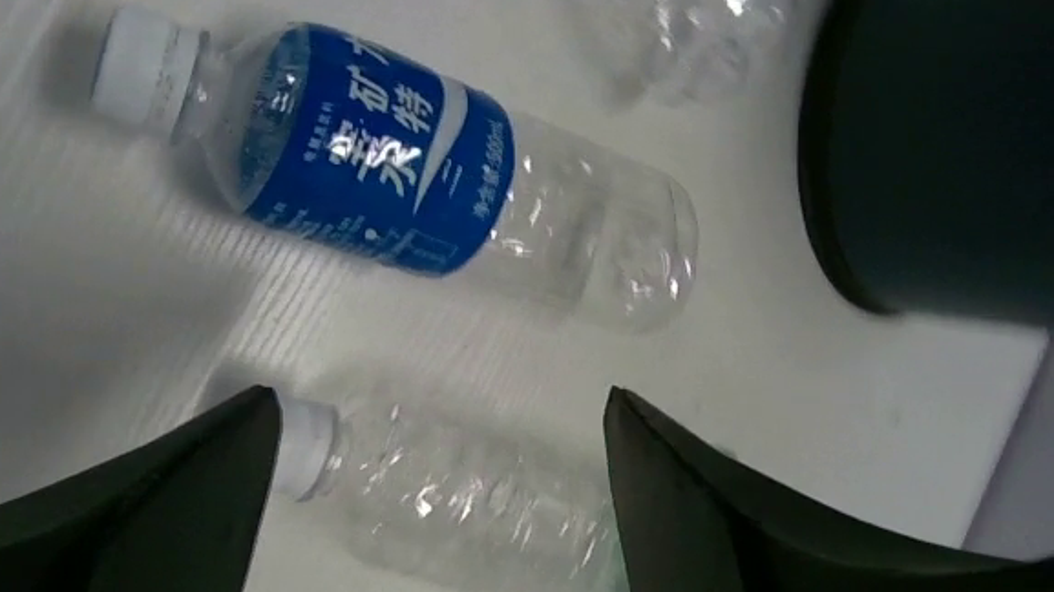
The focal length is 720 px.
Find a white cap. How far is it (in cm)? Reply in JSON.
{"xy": [150, 52], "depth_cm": 17.7}
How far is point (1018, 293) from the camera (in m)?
0.34
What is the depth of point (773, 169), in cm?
37.8
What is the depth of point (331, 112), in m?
0.19
